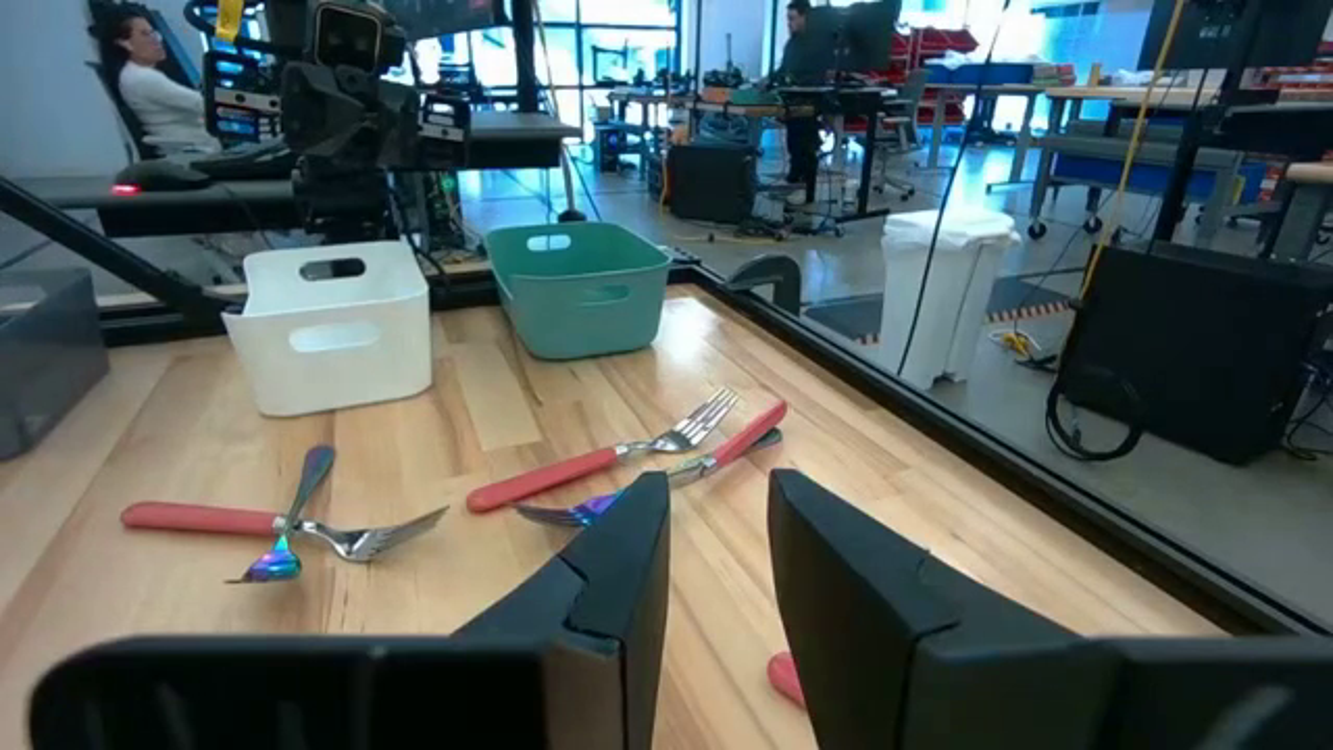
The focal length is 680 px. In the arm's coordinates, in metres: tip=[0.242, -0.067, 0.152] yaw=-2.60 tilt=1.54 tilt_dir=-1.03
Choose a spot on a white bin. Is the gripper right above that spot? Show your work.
White bin: pixel (330, 334)
Going straight down, the gripper lands: below the image
Offset right in the image ≈ -0.244 m
Offset up in the image ≈ 0.357 m
Image right, in the arm's axes = (cos(yaw), sin(yaw)) = (cos(-2.60), sin(-2.60)) = (-0.857, -0.516)
Image up, in the arm's axes = (-sin(yaw), cos(yaw)) = (0.516, -0.857)
Move = offset right * image right + offset up * image up = -0.244 * (-0.857, -0.516) + 0.357 * (0.516, -0.857) = (0.393, -0.180) m
Target = tip + move = (0.242, -0.067) + (0.393, -0.180) = (0.635, -0.247) m
Length of the move = sqrt(0.393^2 + (-0.180)^2) = 0.432 m
Lined up (within 0.02 m)? 0.432 >= 0.02, so no
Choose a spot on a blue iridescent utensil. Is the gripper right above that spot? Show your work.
Blue iridescent utensil: pixel (275, 565)
Going straight down, the gripper lands: below the image
Offset right in the image ≈ -0.193 m
Offset up in the image ≈ 0.168 m
Image right, in the arm's axes = (cos(yaw), sin(yaw)) = (cos(-2.60), sin(-2.60)) = (-0.857, -0.516)
Image up, in the arm's axes = (-sin(yaw), cos(yaw)) = (0.516, -0.857)
Move = offset right * image right + offset up * image up = -0.193 * (-0.857, -0.516) + 0.168 * (0.516, -0.857) = (0.252, -0.044) m
Target = tip + move = (0.242, -0.067) + (0.252, -0.044) = (0.494, -0.111) m
Length of the move = sqrt(0.252^2 + (-0.044)^2) = 0.256 m
Lined up (within 0.02 m)? 0.256 >= 0.02, so no
